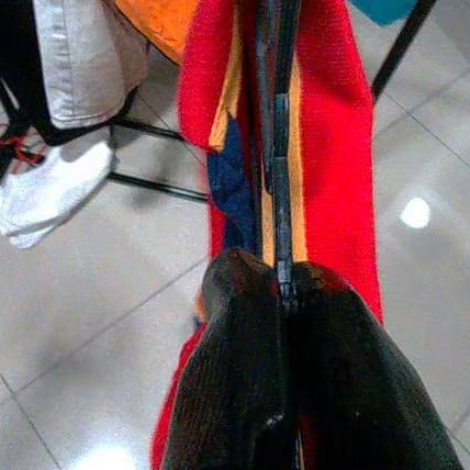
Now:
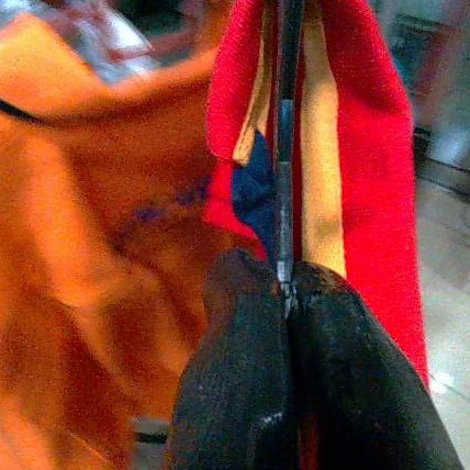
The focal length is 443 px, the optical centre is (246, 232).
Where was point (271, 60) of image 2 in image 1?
on the gripper
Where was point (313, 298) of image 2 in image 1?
on the gripper
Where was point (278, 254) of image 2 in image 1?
on the gripper
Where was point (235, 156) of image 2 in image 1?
moved
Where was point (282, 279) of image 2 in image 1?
on the gripper
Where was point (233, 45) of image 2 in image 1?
moved
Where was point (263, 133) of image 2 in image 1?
moved
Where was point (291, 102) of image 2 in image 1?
on the gripper
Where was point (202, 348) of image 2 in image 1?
on the gripper
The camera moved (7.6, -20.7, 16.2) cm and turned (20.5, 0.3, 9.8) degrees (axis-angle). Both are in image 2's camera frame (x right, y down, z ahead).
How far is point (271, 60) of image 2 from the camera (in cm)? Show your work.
In image 1: it moves with the camera, so can't triangulate
Depth ≈ 11.6 cm
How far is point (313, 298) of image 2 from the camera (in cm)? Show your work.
In image 1: it moves with the camera, so can't triangulate
Depth ≈ 7.4 cm
